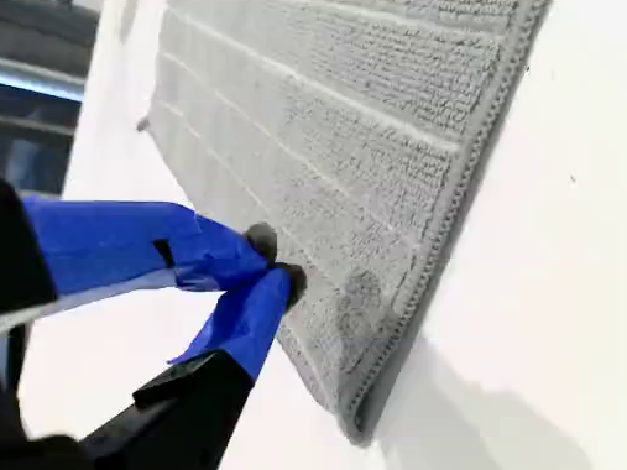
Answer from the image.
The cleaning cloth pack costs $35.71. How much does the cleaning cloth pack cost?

The cleaning cloth pack costs $35.71.

In the actual world, the towel at column 346, row 84 is how far from the spot at column 325, row 369? Give it in inches.

Around 3.2 inches, point to point.

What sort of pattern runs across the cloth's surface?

It has pale parallel lines dividing the fuzzy, looped surface into bands.

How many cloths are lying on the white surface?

Just one

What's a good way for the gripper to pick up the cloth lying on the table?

Pinch it gently near a corner or edge and lift slowly so it doesn't bunch up or slip.

